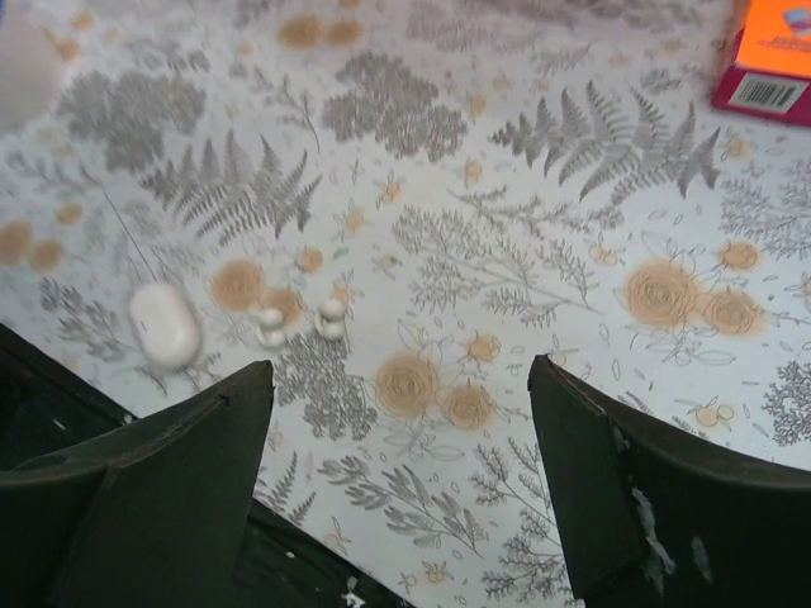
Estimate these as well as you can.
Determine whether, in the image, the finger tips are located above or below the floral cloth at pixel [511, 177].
Below

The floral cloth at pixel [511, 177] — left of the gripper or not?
No

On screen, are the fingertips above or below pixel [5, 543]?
Above

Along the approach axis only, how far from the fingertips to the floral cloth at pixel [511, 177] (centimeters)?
22.1

